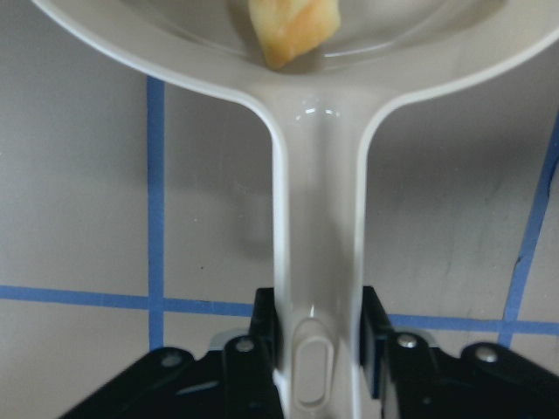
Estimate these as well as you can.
<question>Range to pixel x=518, y=333, in centimeters?</question>
<answer>about 28.2 cm</answer>
<question>Find which of pixel x=518, y=17 and pixel x=29, y=287 lies farther from the camera.</question>
<answer>pixel x=29, y=287</answer>
<question>distance from camera to pixel x=262, y=129, in centimeters?</question>
<answer>about 23.8 cm</answer>
<question>what's the real distance pixel x=518, y=333 to pixel x=262, y=129
In centimeters, please.</question>
<answer>about 22.4 cm</answer>
<question>Which one's further back, pixel x=309, y=368 or pixel x=134, y=175?</question>
<answer>pixel x=134, y=175</answer>
<question>Tell me how far into the scene pixel x=88, y=158 sits, measured from the camera. In centimeters, please.</question>
<answer>about 24.0 cm</answer>
